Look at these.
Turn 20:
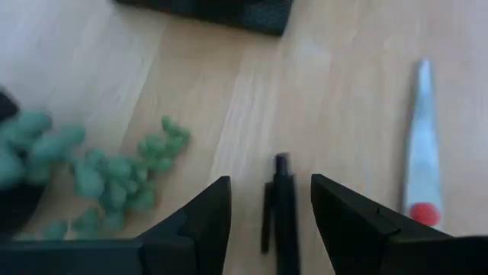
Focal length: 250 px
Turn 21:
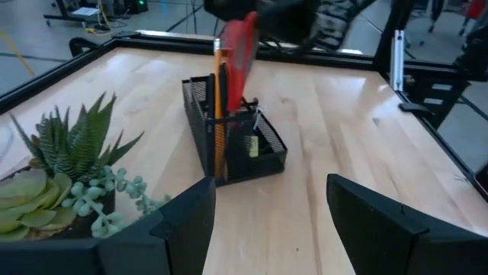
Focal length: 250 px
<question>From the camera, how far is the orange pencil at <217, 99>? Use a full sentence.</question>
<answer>The camera is separated from the orange pencil at <217, 99> by 27.4 centimetres.</answer>
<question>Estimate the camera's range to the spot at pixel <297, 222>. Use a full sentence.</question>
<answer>The camera sees the spot at pixel <297, 222> at a depth of 27.2 centimetres.</answer>
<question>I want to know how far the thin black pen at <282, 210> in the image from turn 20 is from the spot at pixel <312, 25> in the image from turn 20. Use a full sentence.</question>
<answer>The distance separating the thin black pen at <282, 210> in the image from turn 20 and the spot at pixel <312, 25> in the image from turn 20 is roughly 10.2 centimetres.</answer>
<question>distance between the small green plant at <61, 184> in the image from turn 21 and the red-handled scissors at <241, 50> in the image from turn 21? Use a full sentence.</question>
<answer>From the small green plant at <61, 184> in the image from turn 21 to the red-handled scissors at <241, 50> in the image from turn 21 it is 20.5 centimetres.</answer>
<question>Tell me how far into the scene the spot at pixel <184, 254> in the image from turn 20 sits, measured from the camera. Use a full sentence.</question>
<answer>The photo places the spot at pixel <184, 254> in the image from turn 20 at a depth of 5.1 centimetres.</answer>
